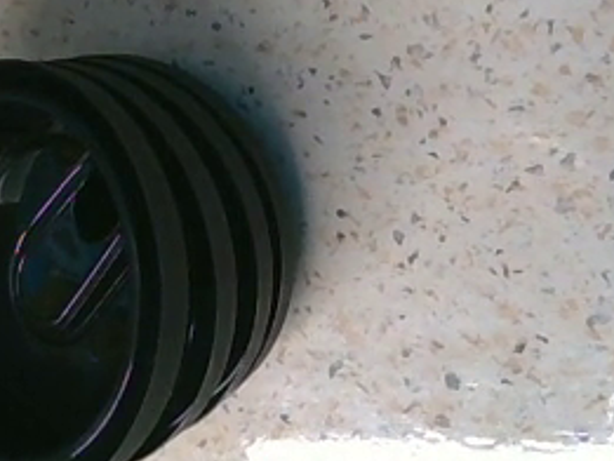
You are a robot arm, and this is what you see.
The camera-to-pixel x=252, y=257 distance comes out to 19.0 cm.
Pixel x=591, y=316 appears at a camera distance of 19.3 cm.
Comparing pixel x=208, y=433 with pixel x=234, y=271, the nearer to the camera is pixel x=234, y=271.
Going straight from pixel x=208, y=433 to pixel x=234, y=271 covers 8.0 cm.
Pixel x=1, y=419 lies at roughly 19.9 cm from the camera.
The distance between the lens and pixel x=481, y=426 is 21.0 cm.
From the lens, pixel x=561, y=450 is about 20.3 cm away.
